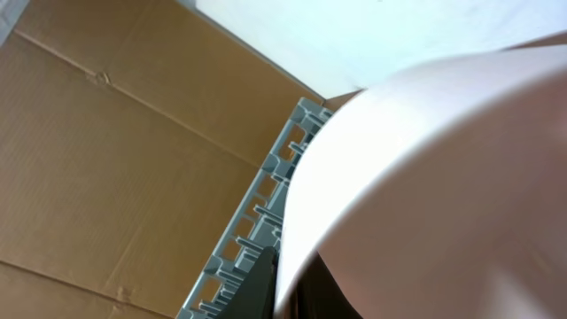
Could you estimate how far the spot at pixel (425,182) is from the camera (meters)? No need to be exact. approx. 0.12 m
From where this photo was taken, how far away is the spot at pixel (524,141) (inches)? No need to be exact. approx. 5 in
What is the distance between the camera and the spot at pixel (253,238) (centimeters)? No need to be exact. approx. 47 cm
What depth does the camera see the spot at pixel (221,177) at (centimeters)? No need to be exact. approx. 63 cm
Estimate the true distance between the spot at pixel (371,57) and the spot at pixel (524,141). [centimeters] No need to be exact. approx. 36 cm
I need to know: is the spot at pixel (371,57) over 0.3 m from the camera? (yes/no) yes
